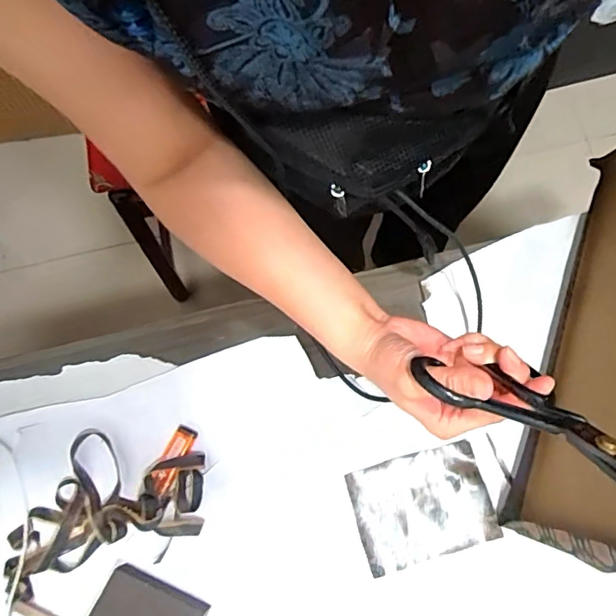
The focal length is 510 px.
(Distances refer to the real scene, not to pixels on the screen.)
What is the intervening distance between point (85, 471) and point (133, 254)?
164.4cm

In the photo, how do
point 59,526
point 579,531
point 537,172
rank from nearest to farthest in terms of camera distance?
point 579,531, point 59,526, point 537,172

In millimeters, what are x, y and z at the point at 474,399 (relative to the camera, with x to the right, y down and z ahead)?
(102, 56, 294)

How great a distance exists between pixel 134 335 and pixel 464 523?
411 millimetres

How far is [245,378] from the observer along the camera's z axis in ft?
1.854

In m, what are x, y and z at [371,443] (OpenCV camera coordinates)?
(0.071, 0.148, 0.528)

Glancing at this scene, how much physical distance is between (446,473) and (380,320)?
227mm

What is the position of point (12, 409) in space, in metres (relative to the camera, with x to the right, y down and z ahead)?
(-0.311, 0.114, 0.582)

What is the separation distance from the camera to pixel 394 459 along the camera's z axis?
0.520 meters

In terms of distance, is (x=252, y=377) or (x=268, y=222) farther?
(x=252, y=377)

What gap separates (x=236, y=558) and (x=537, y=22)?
503mm

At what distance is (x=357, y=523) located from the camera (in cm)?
50.4

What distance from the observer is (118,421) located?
560mm

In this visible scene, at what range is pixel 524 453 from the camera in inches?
19.85

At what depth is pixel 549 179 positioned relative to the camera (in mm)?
1428

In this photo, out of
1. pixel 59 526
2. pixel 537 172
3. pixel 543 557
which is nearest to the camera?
pixel 543 557

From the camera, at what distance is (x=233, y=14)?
240 mm

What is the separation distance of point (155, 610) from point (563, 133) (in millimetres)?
1530

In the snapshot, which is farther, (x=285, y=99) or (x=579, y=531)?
(x=579, y=531)

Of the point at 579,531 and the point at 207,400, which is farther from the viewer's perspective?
the point at 207,400

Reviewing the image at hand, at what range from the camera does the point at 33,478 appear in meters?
0.533

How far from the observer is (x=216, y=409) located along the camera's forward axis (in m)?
0.557
